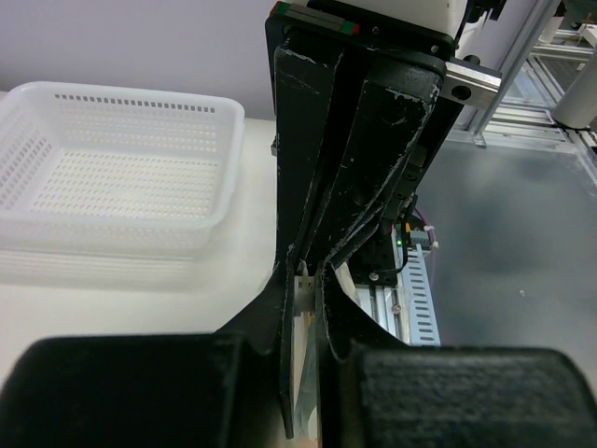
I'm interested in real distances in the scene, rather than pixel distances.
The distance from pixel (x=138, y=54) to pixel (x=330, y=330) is 0.752 metres.
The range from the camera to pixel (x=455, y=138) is 0.744 metres.
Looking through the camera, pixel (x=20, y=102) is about 0.537 metres away.
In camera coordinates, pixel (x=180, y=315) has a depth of 0.456 metres.
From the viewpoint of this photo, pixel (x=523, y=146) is 0.755 metres away.
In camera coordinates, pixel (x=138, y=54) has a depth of 0.672 metres.
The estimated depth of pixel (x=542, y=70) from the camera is 0.974 metres.
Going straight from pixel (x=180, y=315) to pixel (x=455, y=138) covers 0.621 metres.
